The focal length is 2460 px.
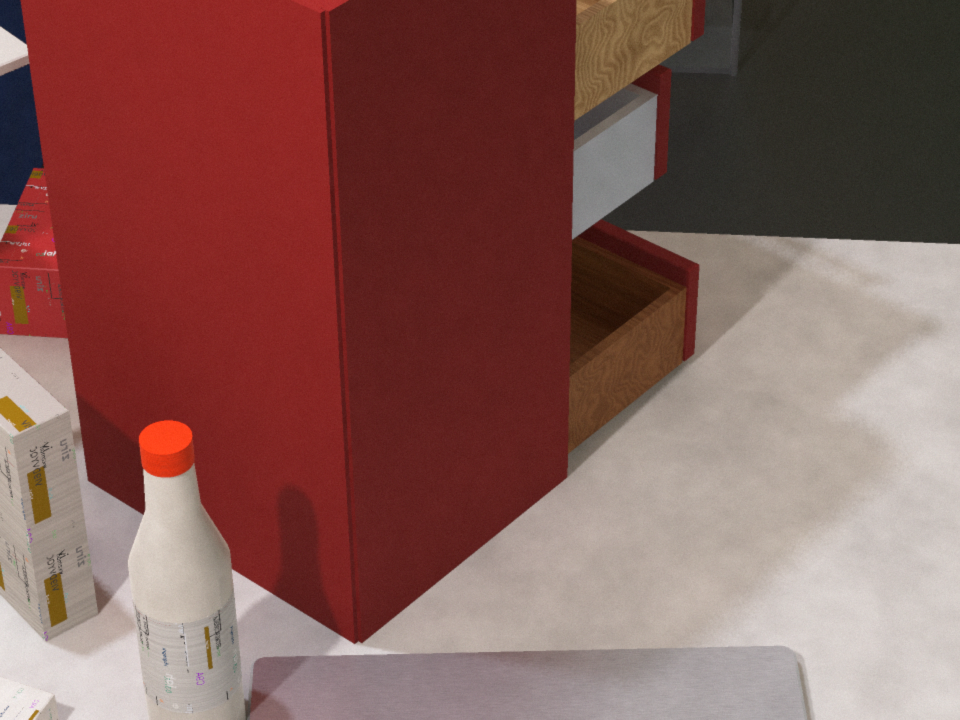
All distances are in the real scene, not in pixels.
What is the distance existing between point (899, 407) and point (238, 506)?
1.617ft

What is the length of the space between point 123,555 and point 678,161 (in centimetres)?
162.9

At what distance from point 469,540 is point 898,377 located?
36.5 cm

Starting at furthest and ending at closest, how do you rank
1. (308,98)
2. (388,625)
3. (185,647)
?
1. (388,625)
2. (185,647)
3. (308,98)

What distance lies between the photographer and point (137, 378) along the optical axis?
5.246 feet

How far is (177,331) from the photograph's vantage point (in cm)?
154.0

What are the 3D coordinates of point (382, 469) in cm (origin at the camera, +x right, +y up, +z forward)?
(-6.0, -6.8, 151.8)

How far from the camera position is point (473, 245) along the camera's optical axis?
1496 millimetres

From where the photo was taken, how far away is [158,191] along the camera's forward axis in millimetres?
1477

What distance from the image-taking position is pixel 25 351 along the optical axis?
182.6cm

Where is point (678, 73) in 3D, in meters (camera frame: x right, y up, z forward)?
(0.268, 0.387, 3.323)

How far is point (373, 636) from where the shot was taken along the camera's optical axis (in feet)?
5.207

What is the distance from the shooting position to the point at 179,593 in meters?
1.419

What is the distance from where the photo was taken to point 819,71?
3324mm

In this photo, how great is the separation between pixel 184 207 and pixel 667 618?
416 millimetres

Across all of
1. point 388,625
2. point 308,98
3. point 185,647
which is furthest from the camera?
point 388,625

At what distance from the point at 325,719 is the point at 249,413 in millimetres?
195

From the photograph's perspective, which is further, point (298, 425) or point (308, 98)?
point (298, 425)

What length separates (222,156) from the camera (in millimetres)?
1417

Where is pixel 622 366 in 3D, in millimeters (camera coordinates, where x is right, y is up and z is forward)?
(100, -5, 1730)

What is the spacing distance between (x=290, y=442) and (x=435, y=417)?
0.307 feet

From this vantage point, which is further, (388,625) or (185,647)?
(388,625)
